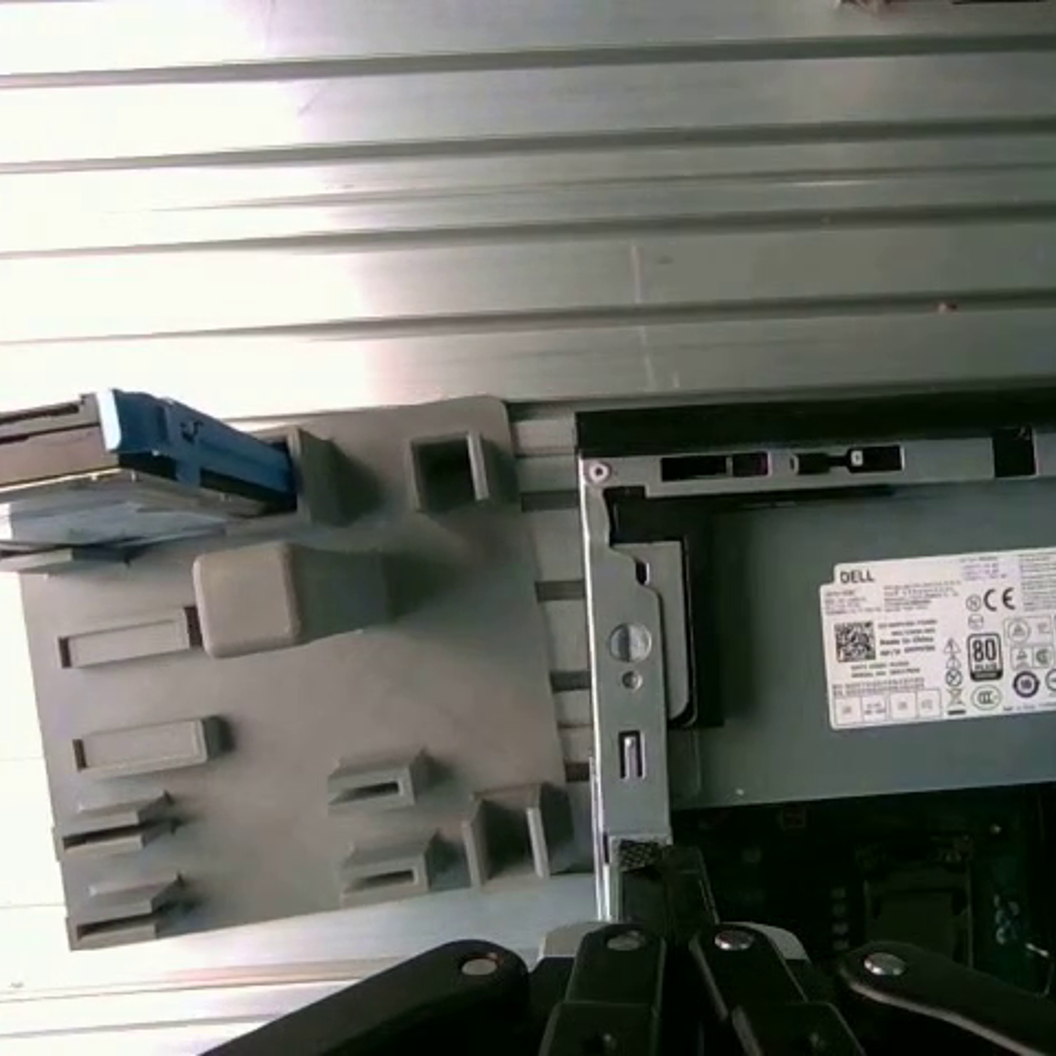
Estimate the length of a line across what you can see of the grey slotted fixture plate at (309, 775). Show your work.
Actual size ≈ 21.6 cm
Edges: (39, 705), (542, 631)
Size in the image = sqrt((542 - 39)^2 + (705 - 631)^2) = 508 px
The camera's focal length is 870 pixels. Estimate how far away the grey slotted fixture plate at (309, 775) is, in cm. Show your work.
Depth = focal length * actual size / size in the image = 870 * 21.6 / 508 = 37.0 cm
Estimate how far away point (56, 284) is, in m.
0.38
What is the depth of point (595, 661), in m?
0.21
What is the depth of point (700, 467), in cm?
21.6
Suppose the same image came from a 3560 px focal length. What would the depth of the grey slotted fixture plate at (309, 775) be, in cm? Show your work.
Depth = focal length * actual size / size in the image = 3560 * 21.6 / 508 = 151.4 cm
